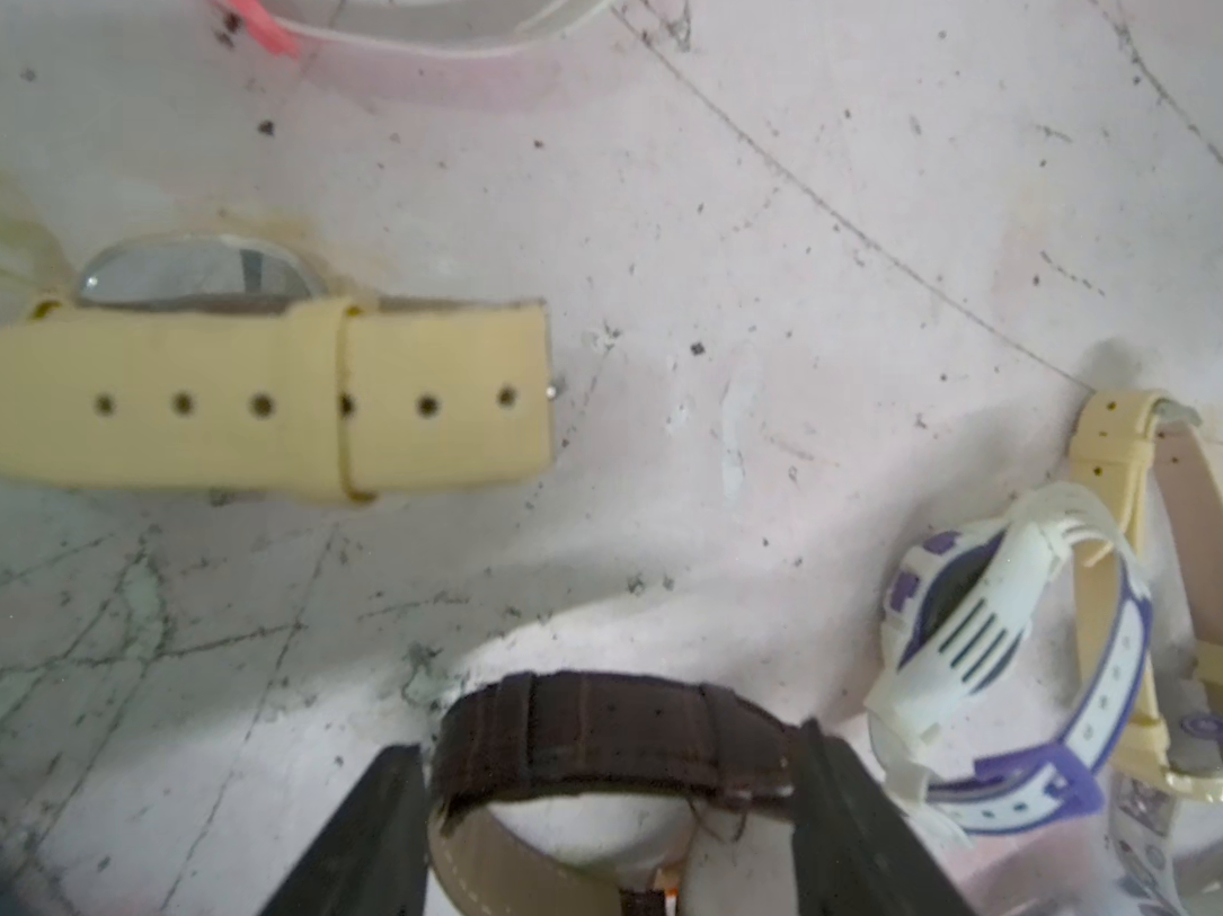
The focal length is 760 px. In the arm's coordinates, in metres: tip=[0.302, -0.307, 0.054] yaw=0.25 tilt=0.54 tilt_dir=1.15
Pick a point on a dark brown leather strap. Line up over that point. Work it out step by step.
Dark brown leather strap: at (604, 739)
Where the gripper would land: (578, 729)
Gap right in the picture ≈ 0.003 m
Gap up in the picture ≈ -0.002 m
Picture right, in the arm's axes = (cos(yaw), sin(yaw)) = (cos(0.25), sin(0.25)) = (0.969, 0.247)
Picture up, in the arm's axes = (-sin(yaw), cos(yaw)) = (-0.247, 0.969)
Move = gap right × picture right + gap up × picture up = 0.003 × (0.969, 0.247) + (-0.002) × (-0.247, 0.969) = (0.003, -0.001) m
Goal = tip + move = (0.302, -0.307) + (0.003, -0.001) = (0.305, -0.308) m
Length of the move = √(0.003² + (-0.001)²) = 0.003 m
Lined up to begin with (within 0.02 m)? 0.003 < 0.02, so yes
